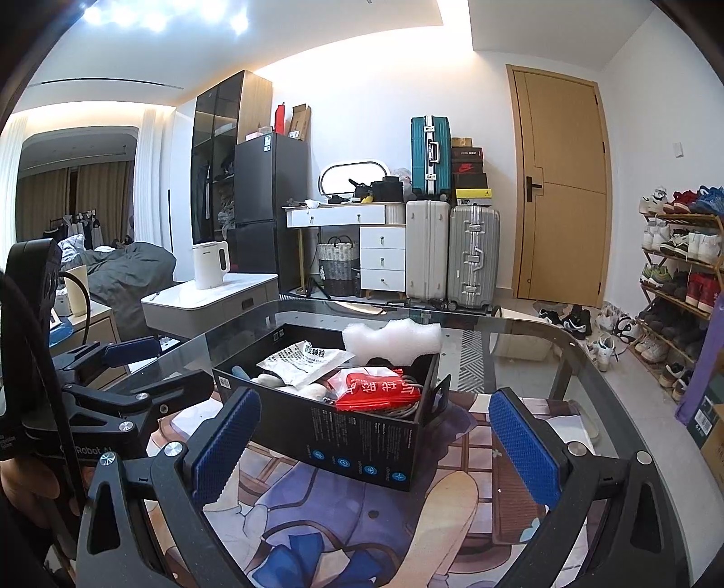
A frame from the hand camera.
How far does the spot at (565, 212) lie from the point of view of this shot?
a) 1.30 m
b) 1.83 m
b) 1.83 m
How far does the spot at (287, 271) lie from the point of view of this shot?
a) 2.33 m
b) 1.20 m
a) 2.33 m
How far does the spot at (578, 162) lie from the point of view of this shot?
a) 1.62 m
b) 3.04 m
a) 1.62 m
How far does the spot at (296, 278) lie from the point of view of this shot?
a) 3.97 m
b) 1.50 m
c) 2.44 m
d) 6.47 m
c) 2.44 m
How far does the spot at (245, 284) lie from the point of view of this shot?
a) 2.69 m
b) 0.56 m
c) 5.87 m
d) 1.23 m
d) 1.23 m
